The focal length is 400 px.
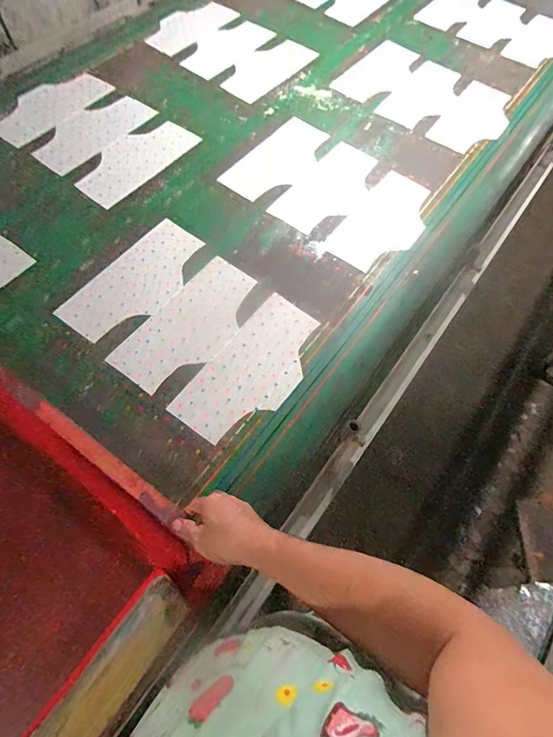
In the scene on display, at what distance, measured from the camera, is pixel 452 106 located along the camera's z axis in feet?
3.72

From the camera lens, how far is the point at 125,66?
1170mm

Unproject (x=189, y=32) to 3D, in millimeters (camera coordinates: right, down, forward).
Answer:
(-269, -1046, 1248)

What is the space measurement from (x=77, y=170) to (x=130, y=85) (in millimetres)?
363

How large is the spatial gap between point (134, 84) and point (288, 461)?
1.14 metres

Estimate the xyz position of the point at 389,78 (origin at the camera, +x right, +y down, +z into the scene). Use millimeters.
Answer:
(330, -851, 1178)

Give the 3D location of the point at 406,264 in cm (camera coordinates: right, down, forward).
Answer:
(27.9, -22.3, 86.5)

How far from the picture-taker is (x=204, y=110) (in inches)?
41.95

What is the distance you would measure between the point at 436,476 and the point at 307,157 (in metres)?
1.31

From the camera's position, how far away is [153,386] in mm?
705

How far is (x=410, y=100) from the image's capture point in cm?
113.1

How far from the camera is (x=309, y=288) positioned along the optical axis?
82.2cm

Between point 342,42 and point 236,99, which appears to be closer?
point 236,99

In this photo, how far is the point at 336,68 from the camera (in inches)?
46.96

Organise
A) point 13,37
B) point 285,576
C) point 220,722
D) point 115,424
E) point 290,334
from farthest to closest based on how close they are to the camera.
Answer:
point 13,37, point 290,334, point 115,424, point 285,576, point 220,722

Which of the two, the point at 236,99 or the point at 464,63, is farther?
the point at 464,63

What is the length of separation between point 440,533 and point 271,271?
1.27 meters

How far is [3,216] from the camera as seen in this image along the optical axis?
33.17 inches

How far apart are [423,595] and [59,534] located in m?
0.54

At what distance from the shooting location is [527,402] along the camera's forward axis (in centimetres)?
176.7

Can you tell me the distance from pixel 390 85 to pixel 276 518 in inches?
48.14

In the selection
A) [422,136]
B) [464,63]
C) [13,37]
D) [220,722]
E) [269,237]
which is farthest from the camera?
[13,37]

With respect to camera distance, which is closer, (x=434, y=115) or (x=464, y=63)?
(x=434, y=115)
